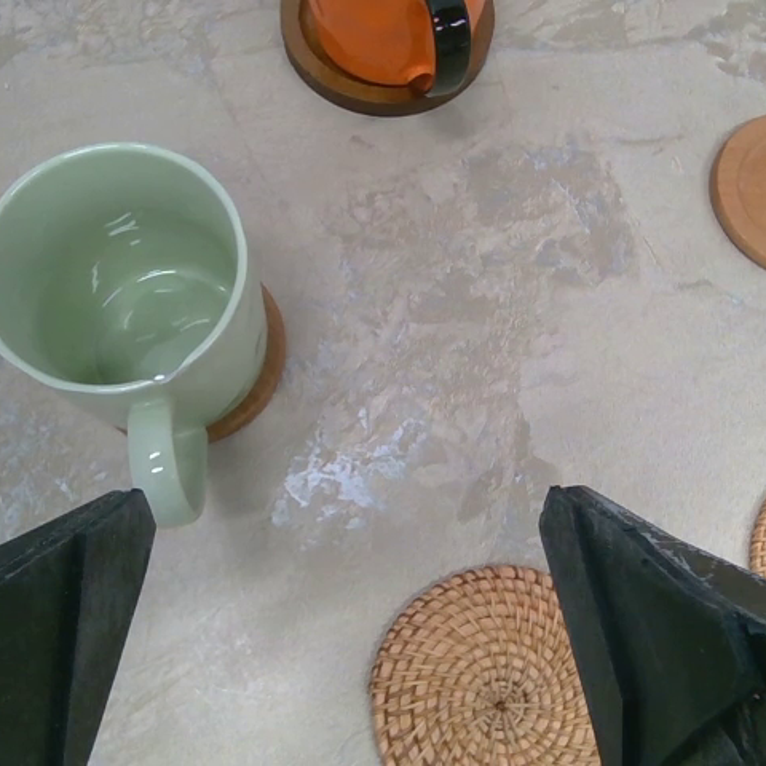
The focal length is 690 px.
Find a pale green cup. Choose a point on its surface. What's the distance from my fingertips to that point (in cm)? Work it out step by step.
Where the fingertips would meet: at (349, 506), depth ≈ 14.8 cm
Pale green cup: at (114, 278), depth ≈ 29.5 cm
Forward = object depth − fingertip depth = 29.5 − 14.8 = 14.7 cm
Right of the fingertips ≈ -10.9 cm
Down from the fingertips ≈ -7.3 cm
Total distance = √(forward² + right² + down²) = √(14.7² + (-10.9)² + (-7.3)²) = 19.7 cm
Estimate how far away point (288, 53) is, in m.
0.35
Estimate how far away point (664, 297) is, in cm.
32.2
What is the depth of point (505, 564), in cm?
28.9
